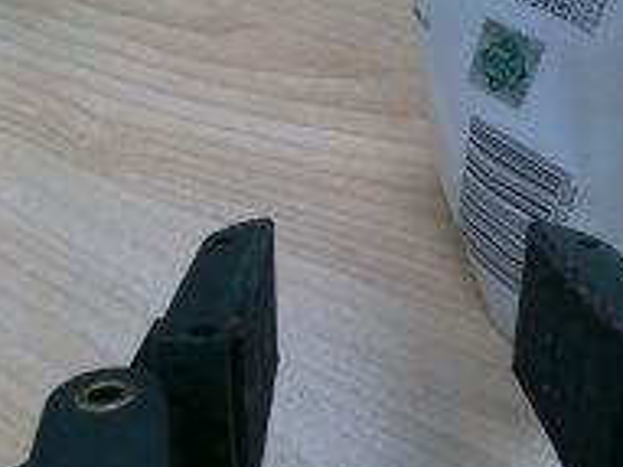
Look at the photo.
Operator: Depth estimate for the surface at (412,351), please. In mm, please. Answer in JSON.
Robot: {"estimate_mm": 154}
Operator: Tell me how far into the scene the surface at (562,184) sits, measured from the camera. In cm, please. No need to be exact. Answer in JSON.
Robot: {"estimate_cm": 13}
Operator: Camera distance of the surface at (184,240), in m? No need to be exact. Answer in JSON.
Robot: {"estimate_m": 0.18}
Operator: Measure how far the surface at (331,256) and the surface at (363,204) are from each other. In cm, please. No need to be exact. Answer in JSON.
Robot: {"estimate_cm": 2}
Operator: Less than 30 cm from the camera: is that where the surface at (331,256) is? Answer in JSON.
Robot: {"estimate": true}
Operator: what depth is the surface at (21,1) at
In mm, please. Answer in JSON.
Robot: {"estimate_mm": 257}
